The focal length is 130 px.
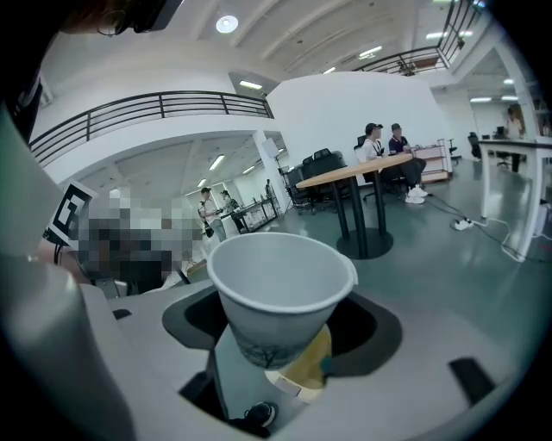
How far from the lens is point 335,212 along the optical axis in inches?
84.21

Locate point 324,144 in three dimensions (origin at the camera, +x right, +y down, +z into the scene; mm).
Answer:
(1165, -1807, 2824)

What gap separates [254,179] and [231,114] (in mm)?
3370

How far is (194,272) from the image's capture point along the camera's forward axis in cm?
199.0

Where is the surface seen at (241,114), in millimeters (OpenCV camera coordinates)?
(-988, -2881, 2966)

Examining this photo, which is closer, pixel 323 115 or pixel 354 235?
pixel 354 235

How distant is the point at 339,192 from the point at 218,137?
10.309 ft

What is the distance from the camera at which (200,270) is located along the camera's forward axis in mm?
2005

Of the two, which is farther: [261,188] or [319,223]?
[261,188]

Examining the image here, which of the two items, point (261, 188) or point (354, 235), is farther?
point (261, 188)

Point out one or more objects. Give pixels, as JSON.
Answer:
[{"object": "cup", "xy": [274, 274]}, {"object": "bin", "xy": [310, 372]}]

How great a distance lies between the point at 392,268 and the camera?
725 mm

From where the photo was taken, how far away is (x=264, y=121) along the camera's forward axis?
10.209 ft

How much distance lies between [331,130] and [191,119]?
9.863 feet

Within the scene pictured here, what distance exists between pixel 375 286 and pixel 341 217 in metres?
0.750

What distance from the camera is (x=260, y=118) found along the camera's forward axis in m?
3.034

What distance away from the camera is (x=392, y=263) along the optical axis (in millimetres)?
762

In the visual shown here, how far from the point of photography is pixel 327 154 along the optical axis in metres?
2.232
